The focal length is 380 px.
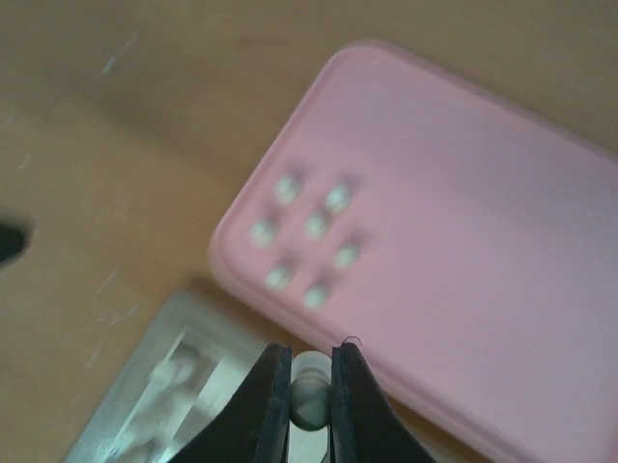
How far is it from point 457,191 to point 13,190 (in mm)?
356

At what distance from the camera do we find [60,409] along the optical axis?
27.3 centimetres

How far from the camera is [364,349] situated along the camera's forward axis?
0.264 m

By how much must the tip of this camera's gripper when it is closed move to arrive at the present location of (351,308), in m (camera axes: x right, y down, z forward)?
(0.029, 0.021, 0.175)

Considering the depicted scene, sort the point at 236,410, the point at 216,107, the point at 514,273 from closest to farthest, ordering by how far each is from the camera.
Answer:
the point at 236,410
the point at 514,273
the point at 216,107

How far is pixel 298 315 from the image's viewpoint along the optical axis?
10.44 inches

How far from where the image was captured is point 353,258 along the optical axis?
0.277 meters

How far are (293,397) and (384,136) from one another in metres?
0.243

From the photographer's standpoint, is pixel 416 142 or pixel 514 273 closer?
pixel 514 273

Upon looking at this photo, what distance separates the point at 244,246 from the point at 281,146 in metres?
0.082

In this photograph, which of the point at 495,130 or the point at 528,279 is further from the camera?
the point at 495,130

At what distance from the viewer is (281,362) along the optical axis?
0.261 feet

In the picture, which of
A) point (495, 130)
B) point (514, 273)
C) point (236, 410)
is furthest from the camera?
point (495, 130)

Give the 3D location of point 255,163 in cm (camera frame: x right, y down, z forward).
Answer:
(-4.3, -5.3, 29.9)

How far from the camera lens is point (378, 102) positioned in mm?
299

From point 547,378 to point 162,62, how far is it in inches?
15.09

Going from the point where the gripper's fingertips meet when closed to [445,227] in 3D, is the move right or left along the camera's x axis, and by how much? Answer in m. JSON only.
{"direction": "right", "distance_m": 0.099}

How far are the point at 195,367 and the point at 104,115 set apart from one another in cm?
22.2

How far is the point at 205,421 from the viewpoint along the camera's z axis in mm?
241

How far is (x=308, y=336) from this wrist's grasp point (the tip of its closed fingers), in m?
0.178

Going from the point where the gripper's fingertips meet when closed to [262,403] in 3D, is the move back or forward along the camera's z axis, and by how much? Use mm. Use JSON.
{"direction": "back", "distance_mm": 32}

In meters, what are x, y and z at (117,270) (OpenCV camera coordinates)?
(-0.148, 0.031, 0.290)

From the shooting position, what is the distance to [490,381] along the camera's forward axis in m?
0.255

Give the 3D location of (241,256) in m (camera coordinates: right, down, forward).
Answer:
(-0.051, 0.019, 0.283)

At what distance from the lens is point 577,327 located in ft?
0.844

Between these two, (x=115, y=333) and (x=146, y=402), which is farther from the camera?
(x=115, y=333)

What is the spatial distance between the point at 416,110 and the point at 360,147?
5.3 centimetres
